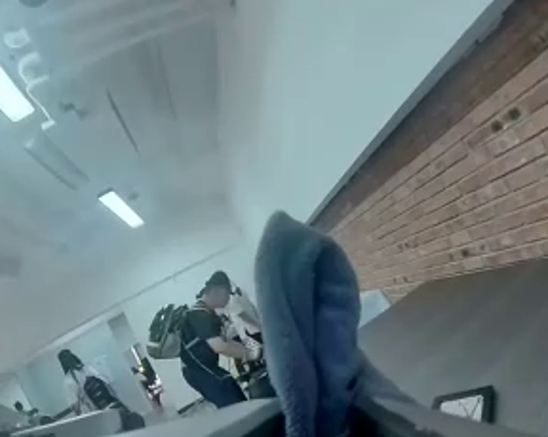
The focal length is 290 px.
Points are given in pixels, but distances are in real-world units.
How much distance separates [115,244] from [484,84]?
5149 millimetres

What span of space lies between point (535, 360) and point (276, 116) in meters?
1.809

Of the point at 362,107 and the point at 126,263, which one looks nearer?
the point at 362,107

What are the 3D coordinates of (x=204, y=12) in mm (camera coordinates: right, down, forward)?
(-463, -1300, 1664)

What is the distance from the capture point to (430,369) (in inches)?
21.12

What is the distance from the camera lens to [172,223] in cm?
484.7

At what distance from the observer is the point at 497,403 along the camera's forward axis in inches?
12.29

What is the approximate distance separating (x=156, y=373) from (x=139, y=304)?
3.753ft

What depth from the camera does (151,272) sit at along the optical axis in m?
4.506

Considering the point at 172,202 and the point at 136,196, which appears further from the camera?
the point at 172,202

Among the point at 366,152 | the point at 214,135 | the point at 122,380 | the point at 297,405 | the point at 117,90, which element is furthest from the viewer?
the point at 122,380

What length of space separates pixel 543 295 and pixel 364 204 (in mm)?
1108

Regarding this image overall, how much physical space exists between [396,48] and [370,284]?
150.5 centimetres

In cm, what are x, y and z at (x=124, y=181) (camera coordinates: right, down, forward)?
(-181.6, -47.5, 342.3)

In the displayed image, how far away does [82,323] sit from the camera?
13.108 feet

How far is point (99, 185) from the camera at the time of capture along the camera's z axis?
10.318 feet

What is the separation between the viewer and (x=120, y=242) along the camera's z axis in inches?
182.07

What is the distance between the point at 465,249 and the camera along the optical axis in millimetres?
994

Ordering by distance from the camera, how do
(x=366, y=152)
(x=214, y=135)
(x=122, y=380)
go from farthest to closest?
(x=122, y=380)
(x=214, y=135)
(x=366, y=152)

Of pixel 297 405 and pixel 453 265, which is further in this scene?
pixel 453 265

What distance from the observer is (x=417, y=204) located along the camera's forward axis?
1169 millimetres

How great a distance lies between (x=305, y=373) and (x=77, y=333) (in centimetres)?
528.5

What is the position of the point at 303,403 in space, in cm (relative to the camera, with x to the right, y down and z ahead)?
(0.8, 5.6, 7.6)
